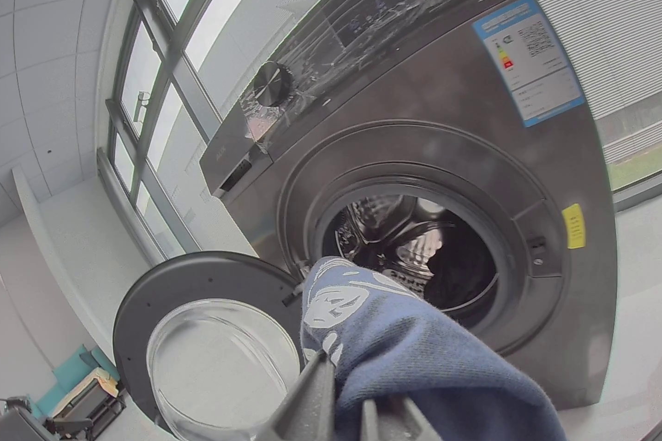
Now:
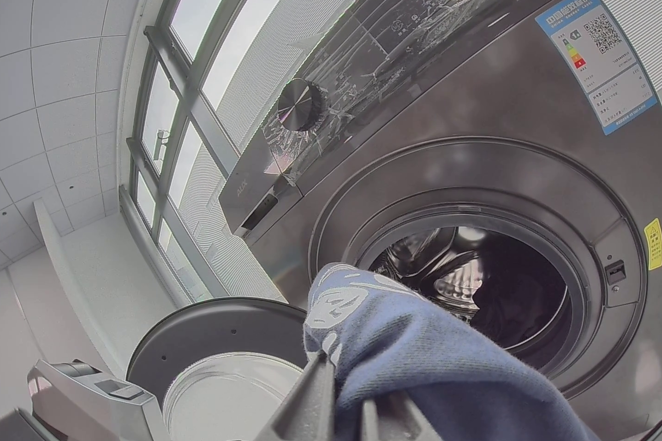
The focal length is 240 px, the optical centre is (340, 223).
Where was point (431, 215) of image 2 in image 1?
[378, 183]
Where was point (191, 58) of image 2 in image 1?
[176, 19]
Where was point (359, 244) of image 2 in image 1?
[320, 205]
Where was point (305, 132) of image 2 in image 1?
[275, 107]
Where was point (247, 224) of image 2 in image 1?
[224, 186]
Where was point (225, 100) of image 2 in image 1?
[208, 62]
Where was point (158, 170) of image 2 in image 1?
[137, 133]
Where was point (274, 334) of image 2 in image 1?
[248, 283]
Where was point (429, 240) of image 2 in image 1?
[392, 209]
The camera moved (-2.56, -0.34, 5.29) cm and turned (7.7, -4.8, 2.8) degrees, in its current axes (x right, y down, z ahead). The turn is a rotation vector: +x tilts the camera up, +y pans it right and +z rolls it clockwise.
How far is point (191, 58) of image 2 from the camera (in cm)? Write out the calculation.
Match in image 1: (176, 19)
Lens distortion: too large to triangulate
Depth ≈ 139.3 cm
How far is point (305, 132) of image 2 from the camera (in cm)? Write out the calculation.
Match in image 1: (275, 107)
Lens distortion: too large to triangulate
Depth ≈ 26.2 cm
